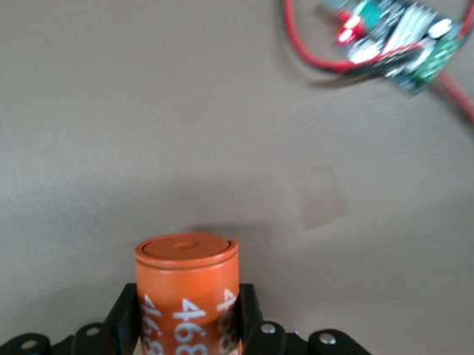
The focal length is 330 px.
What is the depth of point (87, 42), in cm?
17.6
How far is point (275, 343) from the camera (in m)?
0.11
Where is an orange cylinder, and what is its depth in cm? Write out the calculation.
Position in the image: (188, 270)
Opposite edges: (140, 306), (235, 303)
Size in the image = √((235 − 140)² + (306 − 303)²) = 95 px
Real size ≈ 3.9 cm
Depth = focal length × real size / size in the image = 330 × 3.9 / 95 = 13.5 cm
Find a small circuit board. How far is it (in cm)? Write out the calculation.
Position in the image: (385, 22)
Opposite edges: (323, 0), (446, 63)
Size in the image = √((446 − 323)² + (63 − 0)²) = 138 px
Real size ≈ 6.5 cm
Depth = focal length × real size / size in the image = 330 × 6.5 / 138 = 15.5 cm
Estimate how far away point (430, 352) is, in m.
0.17
